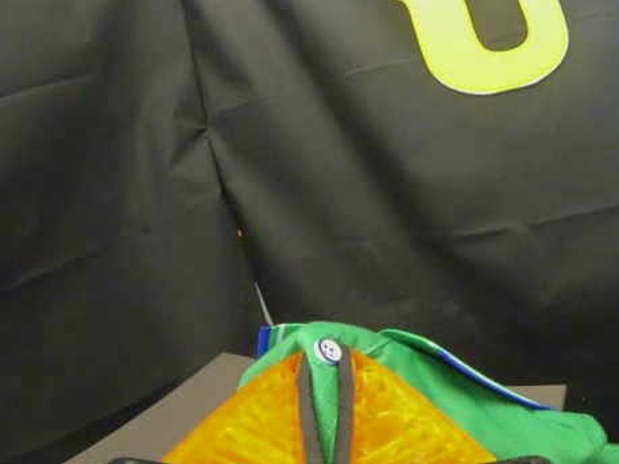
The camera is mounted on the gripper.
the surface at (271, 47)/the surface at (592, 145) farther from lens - The surface at (271, 47).
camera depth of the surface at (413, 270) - 86.3 cm.
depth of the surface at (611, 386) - 73.5 cm.
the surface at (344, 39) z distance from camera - 77.4 cm.
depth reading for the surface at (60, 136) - 68.2 cm.
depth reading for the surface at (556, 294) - 74.3 cm.
